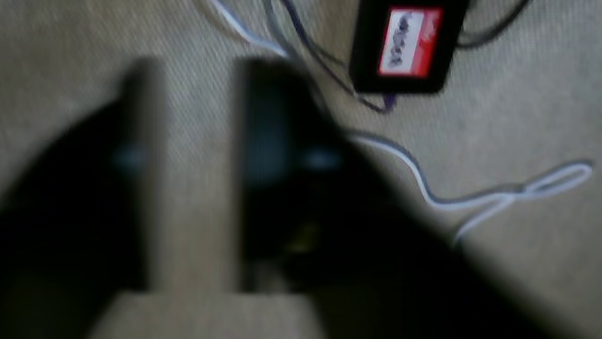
Can you tell how far the spot at pixel column 503, row 2 is from the camera? Reply in plain English. Roughly 43.4 centimeters from the viewpoint.
Please estimate how far the spot at pixel column 33, row 58 lies from the spot at pixel column 539, row 129. Reply in plain English. About 43.0 centimeters apart.
distance from camera to the spot at pixel column 558, row 63? Reply in plain English. It's about 47.0 centimeters away.
How much distance separates the camera from the spot at pixel column 33, row 58? Reply in plain English. About 41.8 centimeters from the camera.
I'm trying to tell which is farther from the camera, the spot at pixel column 539, row 129 or the spot at pixel column 57, row 23. Reply in plain English. The spot at pixel column 539, row 129, it's more distant.
